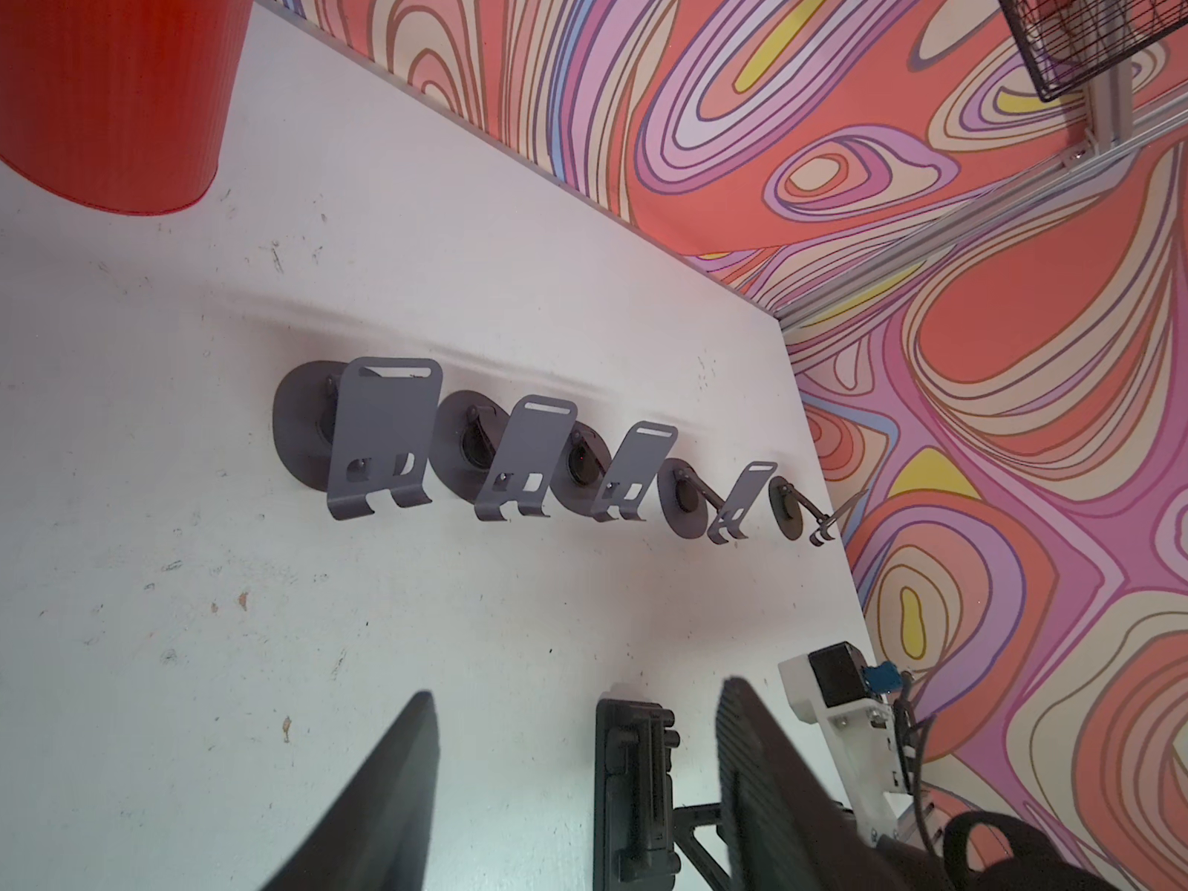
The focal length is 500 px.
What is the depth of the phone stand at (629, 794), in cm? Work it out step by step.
True size ≈ 5.8 cm
Endpoints: (594, 794), (672, 795)
Apparent size = √((672 − 594)² + (795 − 794)²) = 78 px
Depth = focal length × true size / apparent size = 500 × 5.8 / 78 = 37.2 cm
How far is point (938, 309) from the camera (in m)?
0.78
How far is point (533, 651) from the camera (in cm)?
35.6
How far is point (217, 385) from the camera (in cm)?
27.8
